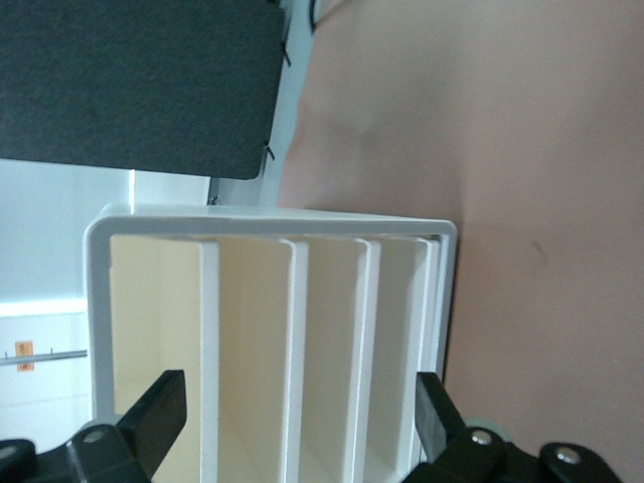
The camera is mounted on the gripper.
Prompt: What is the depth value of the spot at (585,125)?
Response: It's roughly 26.3cm from the lens.

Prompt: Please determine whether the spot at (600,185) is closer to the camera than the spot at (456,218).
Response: yep

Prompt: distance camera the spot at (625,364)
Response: 24.1cm from the camera.

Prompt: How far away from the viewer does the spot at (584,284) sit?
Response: Close to 26.3cm.

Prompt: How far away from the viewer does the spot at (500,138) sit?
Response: About 32.2cm from the camera.

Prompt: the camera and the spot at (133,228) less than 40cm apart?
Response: yep

